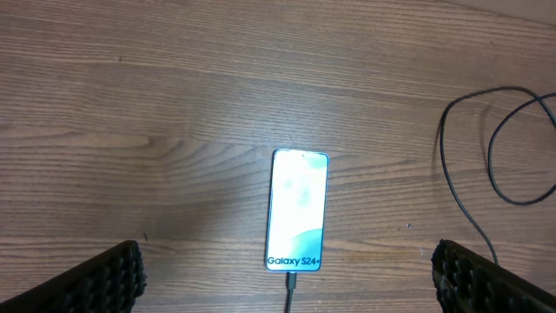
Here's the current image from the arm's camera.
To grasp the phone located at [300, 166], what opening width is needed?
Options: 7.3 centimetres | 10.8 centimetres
7.3 centimetres
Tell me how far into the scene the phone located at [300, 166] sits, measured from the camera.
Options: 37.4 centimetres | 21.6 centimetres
37.4 centimetres
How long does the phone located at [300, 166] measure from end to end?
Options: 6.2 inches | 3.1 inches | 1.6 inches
6.2 inches
